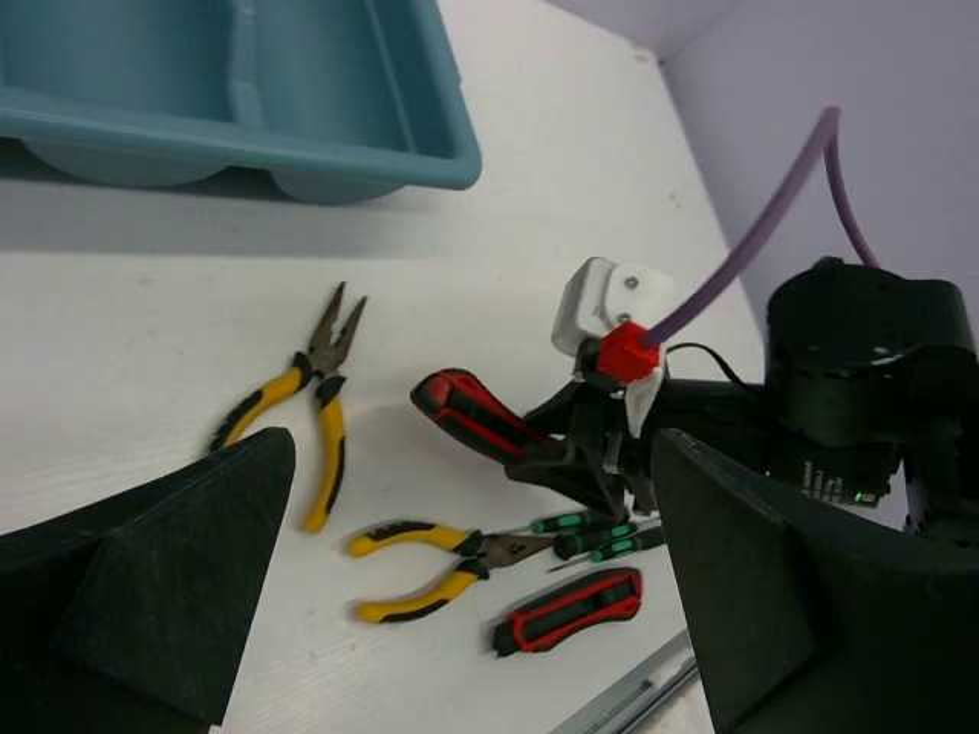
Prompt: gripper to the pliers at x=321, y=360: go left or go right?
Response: left

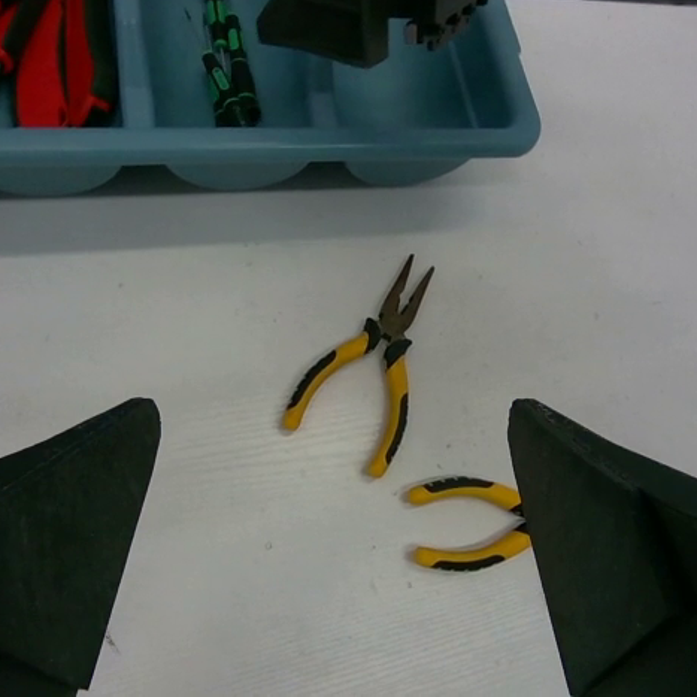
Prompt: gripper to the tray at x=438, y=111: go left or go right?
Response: right

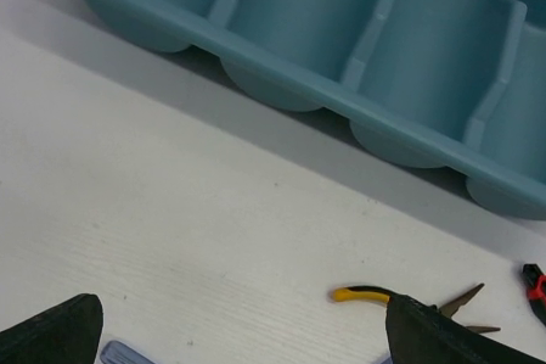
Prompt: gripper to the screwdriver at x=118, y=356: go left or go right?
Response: left

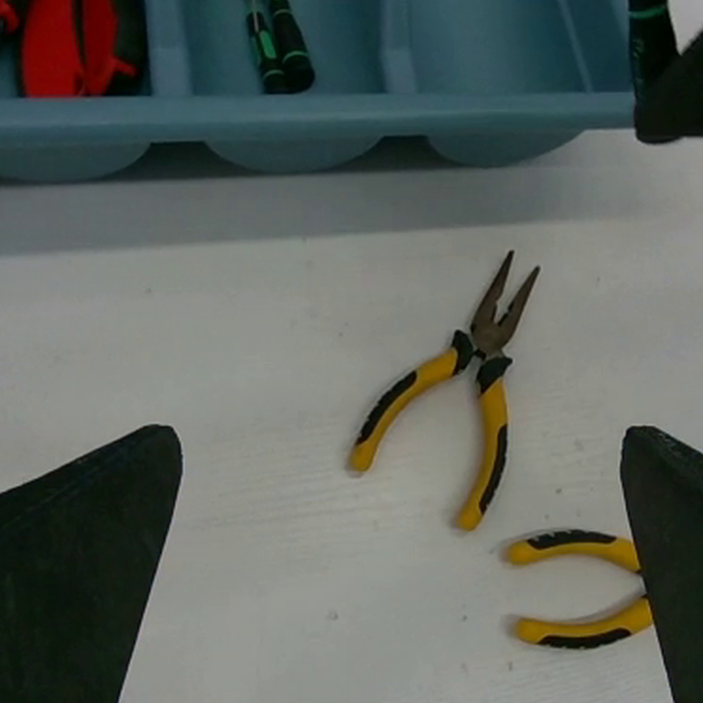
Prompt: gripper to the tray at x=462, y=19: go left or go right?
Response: right

